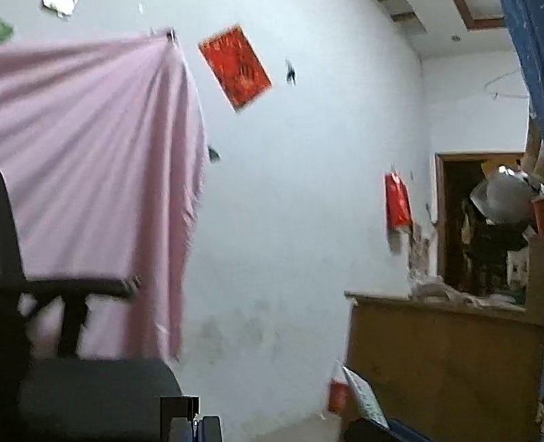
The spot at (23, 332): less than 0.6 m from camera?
yes
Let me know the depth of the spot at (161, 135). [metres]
1.2
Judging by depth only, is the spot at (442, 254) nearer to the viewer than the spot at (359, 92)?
no
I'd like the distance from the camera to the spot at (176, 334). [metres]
1.2
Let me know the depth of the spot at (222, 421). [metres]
1.5
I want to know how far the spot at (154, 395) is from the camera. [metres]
0.7
